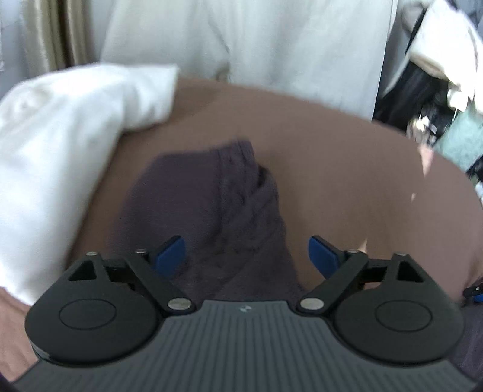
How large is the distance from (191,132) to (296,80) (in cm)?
47.2

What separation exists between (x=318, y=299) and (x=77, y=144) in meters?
0.238

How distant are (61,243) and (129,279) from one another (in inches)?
5.30

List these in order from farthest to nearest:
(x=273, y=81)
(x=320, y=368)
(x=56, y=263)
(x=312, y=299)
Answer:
(x=273, y=81) > (x=56, y=263) > (x=312, y=299) > (x=320, y=368)

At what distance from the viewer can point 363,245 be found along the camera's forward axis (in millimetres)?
231

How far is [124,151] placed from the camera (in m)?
0.251

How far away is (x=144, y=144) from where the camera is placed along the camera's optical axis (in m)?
0.263

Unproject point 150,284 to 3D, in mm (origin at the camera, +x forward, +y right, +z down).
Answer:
(72, -33, 32)

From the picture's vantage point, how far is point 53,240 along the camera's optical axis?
141 millimetres

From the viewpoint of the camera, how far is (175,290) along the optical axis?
0.229 ft

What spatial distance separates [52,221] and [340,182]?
1.075 ft

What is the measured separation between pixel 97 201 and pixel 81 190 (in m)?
0.031

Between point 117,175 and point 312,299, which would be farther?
point 117,175

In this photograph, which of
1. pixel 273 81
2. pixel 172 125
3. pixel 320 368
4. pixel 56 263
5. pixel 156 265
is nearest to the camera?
pixel 320 368

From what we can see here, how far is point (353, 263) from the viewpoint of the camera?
85 mm

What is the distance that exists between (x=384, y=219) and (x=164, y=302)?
281 millimetres

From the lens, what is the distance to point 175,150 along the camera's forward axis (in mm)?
268

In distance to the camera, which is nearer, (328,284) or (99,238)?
(328,284)

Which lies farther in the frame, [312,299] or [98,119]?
[98,119]

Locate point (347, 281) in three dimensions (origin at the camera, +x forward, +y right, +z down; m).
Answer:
(0.073, 0.039, 0.032)

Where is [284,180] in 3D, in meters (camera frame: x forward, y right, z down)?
(0.268, 0.050, -0.019)

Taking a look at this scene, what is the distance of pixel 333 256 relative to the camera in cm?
10.6

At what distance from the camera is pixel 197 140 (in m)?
0.283
